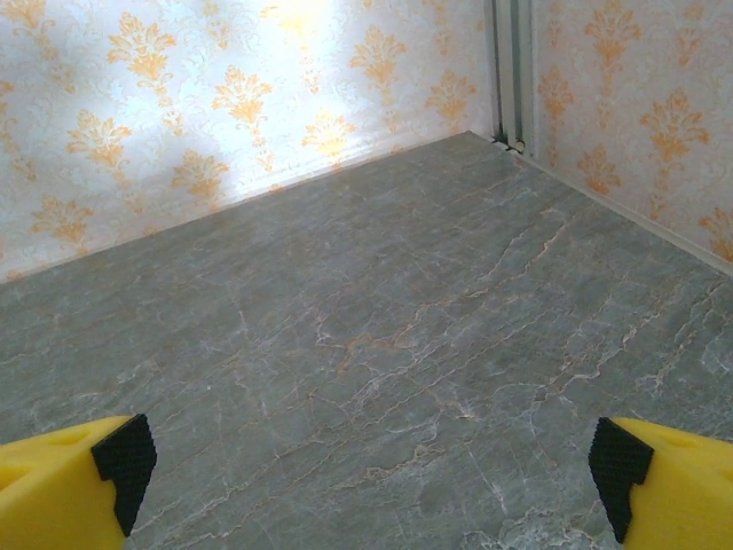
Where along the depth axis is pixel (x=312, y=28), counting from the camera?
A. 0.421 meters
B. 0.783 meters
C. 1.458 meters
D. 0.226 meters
A
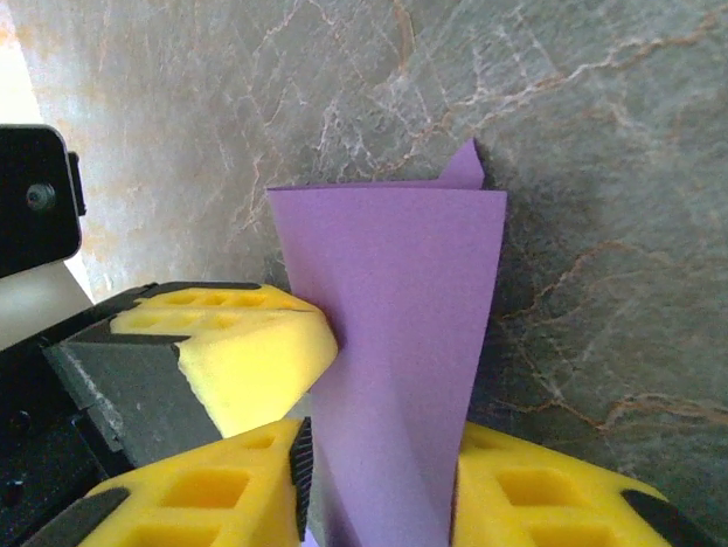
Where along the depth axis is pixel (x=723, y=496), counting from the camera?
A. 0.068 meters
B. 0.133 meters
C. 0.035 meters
A
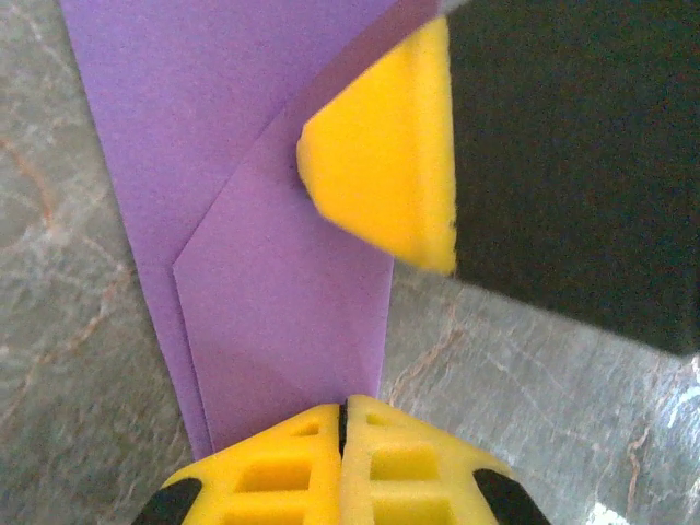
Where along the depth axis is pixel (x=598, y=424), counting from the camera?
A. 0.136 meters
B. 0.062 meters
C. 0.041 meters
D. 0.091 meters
A
